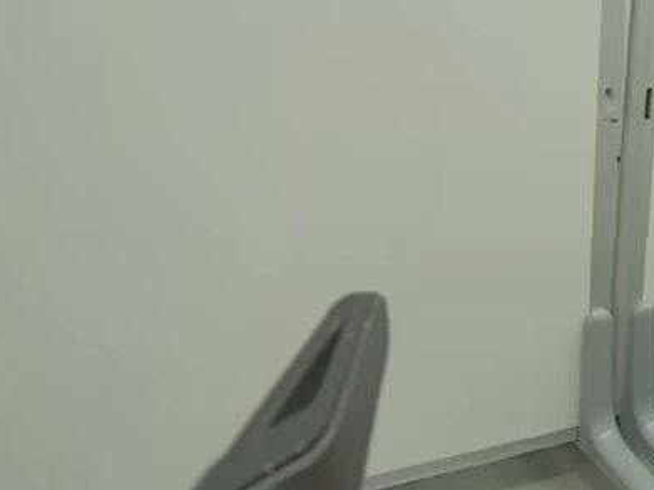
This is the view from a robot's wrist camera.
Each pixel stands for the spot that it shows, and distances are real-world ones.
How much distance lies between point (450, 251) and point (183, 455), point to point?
335mm

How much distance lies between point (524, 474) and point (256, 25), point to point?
616mm

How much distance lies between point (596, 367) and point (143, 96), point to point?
568mm

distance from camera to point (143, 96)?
752mm

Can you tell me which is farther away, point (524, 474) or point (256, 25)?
point (524, 474)

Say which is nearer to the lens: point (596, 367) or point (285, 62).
point (285, 62)

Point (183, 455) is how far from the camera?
855mm

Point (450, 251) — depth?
858mm

